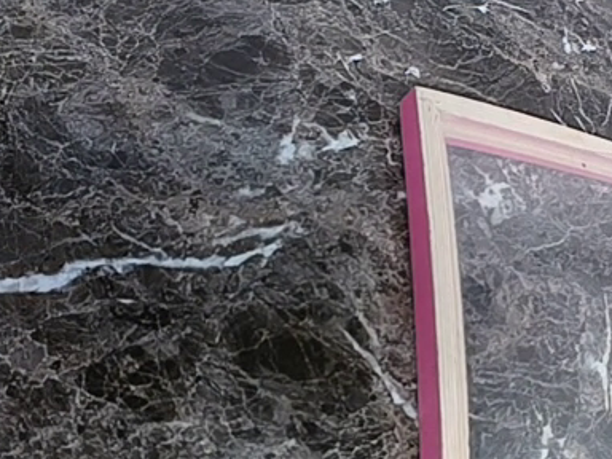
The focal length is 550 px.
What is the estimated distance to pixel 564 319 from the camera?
0.28 m

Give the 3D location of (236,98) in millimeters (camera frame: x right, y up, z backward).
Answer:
(-33, 64, -259)

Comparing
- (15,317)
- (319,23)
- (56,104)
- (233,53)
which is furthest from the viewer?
(319,23)

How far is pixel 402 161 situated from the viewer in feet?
0.91

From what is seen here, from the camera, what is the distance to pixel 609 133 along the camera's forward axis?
346mm

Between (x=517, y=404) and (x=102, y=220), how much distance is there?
215 mm

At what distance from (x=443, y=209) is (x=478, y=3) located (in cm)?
18.1

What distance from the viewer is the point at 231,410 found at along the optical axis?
211mm

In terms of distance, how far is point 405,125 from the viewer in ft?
0.90

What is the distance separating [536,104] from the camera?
1.074ft

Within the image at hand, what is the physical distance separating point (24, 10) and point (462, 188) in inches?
9.77

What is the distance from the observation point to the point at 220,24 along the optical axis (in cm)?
27.1

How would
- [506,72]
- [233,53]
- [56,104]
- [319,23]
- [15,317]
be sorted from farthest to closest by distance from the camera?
1. [506,72]
2. [319,23]
3. [233,53]
4. [56,104]
5. [15,317]

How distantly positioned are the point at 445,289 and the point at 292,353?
0.07 m

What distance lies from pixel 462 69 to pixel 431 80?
2.9cm

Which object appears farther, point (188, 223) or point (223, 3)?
point (223, 3)

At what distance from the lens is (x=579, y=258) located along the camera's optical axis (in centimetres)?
29.6

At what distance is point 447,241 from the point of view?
0.812 ft

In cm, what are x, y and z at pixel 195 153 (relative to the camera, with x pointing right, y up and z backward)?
(-5.0, 3.4, -24.3)

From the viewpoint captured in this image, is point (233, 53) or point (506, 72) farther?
point (506, 72)

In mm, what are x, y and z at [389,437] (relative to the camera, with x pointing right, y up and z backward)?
(37, -91, -227)

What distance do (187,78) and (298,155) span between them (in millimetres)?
66
